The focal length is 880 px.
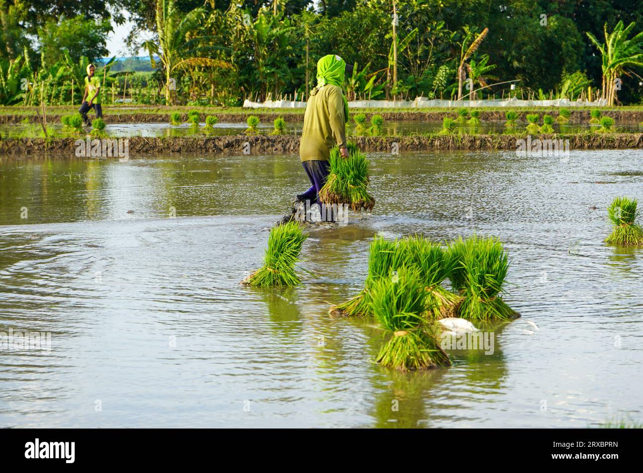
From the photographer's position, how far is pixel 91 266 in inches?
290

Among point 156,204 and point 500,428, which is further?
point 156,204

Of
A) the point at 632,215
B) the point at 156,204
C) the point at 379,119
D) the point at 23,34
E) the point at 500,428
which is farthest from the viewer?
the point at 23,34

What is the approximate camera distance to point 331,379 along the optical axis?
4.41m

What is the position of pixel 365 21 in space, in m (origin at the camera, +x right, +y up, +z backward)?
(1.78, 8.77, -36.03)

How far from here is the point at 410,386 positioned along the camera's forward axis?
4297 millimetres

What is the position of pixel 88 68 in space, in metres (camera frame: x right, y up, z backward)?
(-5.74, 4.15, -21.80)

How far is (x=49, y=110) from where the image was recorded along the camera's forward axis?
29688mm

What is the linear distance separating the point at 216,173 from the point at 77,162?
10.9ft

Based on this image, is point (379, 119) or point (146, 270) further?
point (379, 119)

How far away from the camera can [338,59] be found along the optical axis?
9.04 m

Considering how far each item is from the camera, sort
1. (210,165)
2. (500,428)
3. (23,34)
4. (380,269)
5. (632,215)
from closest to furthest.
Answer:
1. (500,428)
2. (380,269)
3. (632,215)
4. (210,165)
5. (23,34)

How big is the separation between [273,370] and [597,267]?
3608 mm

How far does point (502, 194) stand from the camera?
12133mm

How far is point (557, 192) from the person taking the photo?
1238 cm

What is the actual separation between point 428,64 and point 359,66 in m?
2.90

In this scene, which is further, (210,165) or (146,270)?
(210,165)

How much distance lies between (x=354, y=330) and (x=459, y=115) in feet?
76.9

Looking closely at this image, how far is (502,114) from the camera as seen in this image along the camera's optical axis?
98.8ft

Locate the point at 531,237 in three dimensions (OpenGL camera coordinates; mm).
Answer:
(2063, -15, -8664)

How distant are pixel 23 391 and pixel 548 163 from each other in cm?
1366

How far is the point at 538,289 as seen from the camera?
6.41 metres

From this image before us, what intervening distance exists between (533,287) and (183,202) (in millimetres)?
6119
